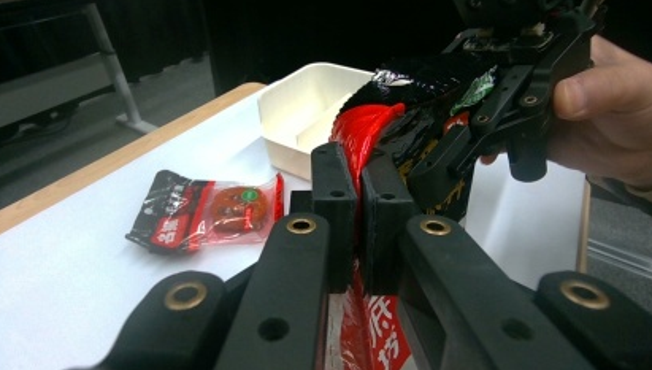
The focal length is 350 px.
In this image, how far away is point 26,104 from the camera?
140.9 cm

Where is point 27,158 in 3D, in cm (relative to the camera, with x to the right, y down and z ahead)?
(-140.2, -12.7, 160.1)

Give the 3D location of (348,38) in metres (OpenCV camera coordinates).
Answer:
(0.075, -0.493, 1.161)

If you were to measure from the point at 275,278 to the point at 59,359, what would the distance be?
11.80 inches

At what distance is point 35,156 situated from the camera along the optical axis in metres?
1.609

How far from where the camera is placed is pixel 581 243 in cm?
34.4

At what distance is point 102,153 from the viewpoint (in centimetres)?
162.5

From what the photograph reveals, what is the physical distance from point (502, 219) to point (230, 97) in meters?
0.493

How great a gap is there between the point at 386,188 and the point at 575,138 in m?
0.198

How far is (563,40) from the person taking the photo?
17.3 centimetres

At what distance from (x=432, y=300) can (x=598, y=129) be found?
0.206 metres

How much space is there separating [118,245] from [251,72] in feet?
4.280

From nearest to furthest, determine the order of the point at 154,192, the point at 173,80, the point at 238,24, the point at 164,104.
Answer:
1. the point at 154,192
2. the point at 238,24
3. the point at 164,104
4. the point at 173,80

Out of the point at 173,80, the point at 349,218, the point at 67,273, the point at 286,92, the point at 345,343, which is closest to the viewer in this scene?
the point at 349,218

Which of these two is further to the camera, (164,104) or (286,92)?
(164,104)

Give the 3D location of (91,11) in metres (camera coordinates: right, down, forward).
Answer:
(-0.964, -0.710, 1.401)

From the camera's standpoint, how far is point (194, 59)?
2.478m

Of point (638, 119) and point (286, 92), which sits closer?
point (638, 119)

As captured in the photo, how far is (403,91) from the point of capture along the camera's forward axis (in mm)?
137

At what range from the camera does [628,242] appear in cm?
121.3

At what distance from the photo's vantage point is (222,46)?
141.0 centimetres

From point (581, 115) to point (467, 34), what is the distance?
0.089m

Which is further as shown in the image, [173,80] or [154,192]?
[173,80]
